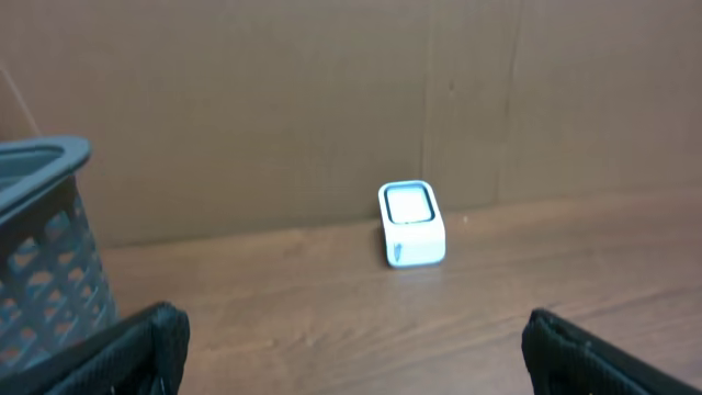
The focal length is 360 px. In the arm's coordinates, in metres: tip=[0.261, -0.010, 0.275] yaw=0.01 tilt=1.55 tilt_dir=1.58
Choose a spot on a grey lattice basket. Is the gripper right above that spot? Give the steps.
Grey lattice basket: pixel (57, 302)
Where the gripper would land: below the image
Gap right in the image ~ -0.230 m
Gap up in the image ~ 0.131 m
Image right, in the arm's axes = (cos(yaw), sin(yaw)) = (cos(0.01), sin(0.01)) = (1.000, 0.010)
Image up, in the arm's axes = (-sin(yaw), cos(yaw)) = (-0.010, 1.000)
Move = gap right * image right + gap up * image up = -0.230 * (1.000, 0.010) + 0.131 * (-0.010, 1.000) = (-0.231, 0.129) m
Target = tip + move = (0.261, -0.010) + (-0.231, 0.129) = (0.030, 0.119) m
Distance to move = sqrt((-0.231)**2 + 0.129**2) = 0.265 m
Lined up (within 0.02 m)? 0.265 >= 0.02, so no
